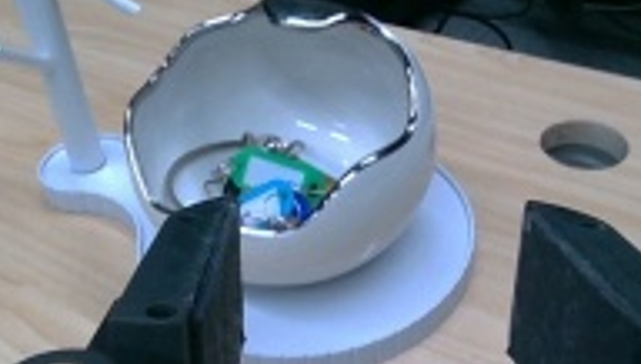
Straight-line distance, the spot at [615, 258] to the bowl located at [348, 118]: 11.4 inches.
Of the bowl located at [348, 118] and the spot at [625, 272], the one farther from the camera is the bowl located at [348, 118].
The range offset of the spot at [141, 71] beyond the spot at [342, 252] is 9.6 inches.
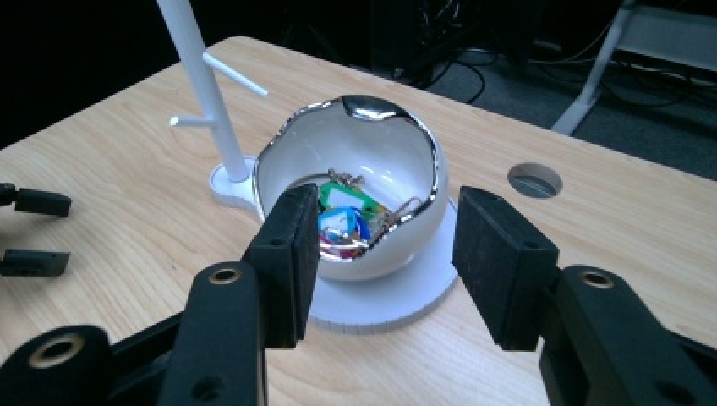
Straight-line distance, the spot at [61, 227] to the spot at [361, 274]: 12.5 inches.
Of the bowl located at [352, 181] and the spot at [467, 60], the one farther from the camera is the spot at [467, 60].
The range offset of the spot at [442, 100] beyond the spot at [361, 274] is 8.5 inches.
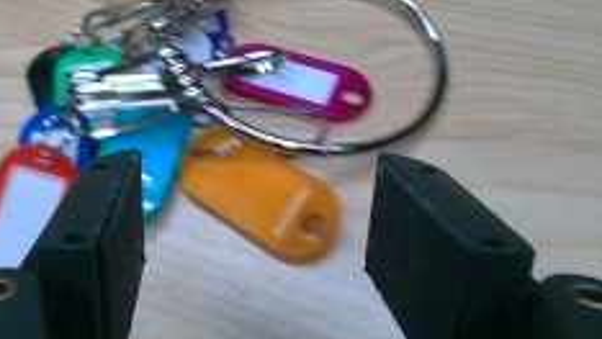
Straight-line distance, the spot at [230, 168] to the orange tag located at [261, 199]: 0.5 inches.
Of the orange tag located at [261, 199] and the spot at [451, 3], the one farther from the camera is the spot at [451, 3].
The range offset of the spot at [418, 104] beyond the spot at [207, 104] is 1.0 inches.
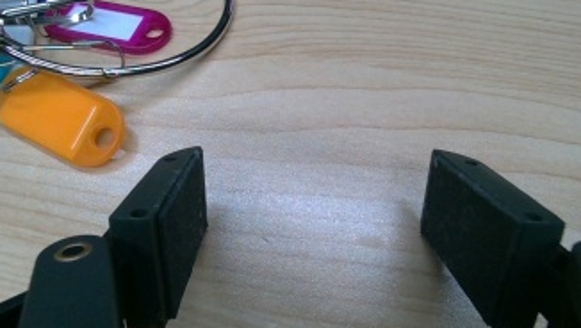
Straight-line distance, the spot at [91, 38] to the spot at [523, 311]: 5.8 inches.
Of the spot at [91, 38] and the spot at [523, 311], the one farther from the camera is the spot at [91, 38].
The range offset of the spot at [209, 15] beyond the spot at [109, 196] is 1.4 inches.
